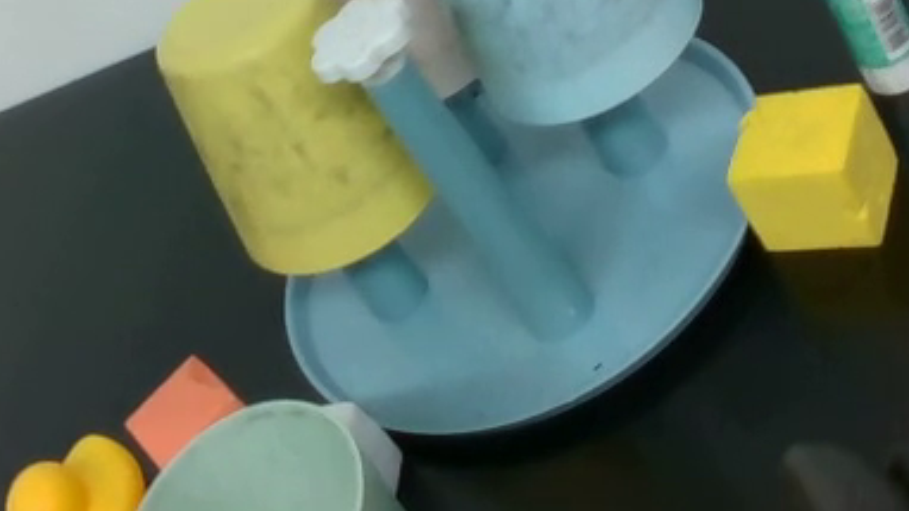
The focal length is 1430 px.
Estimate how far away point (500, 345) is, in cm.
45.1
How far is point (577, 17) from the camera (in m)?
0.400
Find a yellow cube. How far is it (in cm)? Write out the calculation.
Position in the image: (815, 160)
Edge pixels: (728, 173), (894, 163)
Span in pixels = sqrt((894 - 728)^2 + (173 - 163)^2) = 166 px
Actual span: about 4.9 cm
Depth = focal length * actual span / span in pixels = 1430 * 4.9 / 166 = 42.2 cm
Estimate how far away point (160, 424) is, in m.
0.467
